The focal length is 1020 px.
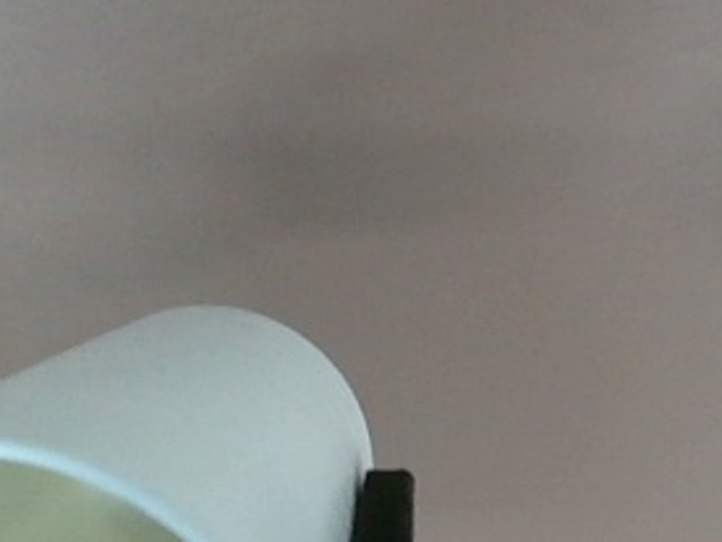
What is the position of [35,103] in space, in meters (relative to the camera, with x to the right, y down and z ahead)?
(-0.113, -0.059, 0.354)

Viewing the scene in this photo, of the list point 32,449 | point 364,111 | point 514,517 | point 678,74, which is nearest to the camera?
point 32,449

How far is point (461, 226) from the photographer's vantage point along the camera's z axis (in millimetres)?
331

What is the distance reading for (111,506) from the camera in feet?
0.621

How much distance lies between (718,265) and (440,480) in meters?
0.130

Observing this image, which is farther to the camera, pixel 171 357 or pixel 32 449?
pixel 171 357

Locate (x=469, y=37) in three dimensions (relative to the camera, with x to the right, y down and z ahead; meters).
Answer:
(0.033, -0.071, 0.303)

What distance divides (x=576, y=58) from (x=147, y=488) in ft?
0.741

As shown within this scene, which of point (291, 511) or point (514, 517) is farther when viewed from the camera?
point (514, 517)

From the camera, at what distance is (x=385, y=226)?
1.110 ft

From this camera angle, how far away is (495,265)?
33.4 cm

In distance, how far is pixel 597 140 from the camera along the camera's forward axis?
0.306m

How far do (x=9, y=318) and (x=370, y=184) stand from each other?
159mm

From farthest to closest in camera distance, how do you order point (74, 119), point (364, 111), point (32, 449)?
point (74, 119) > point (364, 111) > point (32, 449)

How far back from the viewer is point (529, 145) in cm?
31.3

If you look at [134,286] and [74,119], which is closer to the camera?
[74,119]

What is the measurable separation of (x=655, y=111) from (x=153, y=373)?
0.209 meters

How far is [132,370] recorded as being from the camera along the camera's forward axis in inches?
5.30

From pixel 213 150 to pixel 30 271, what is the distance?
3.69 inches

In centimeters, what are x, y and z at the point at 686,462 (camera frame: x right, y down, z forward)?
(11.1, 6.5, 34.7)

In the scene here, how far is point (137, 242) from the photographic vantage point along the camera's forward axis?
1.208ft

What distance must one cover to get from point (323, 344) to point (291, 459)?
0.232m

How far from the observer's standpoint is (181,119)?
1.121 feet
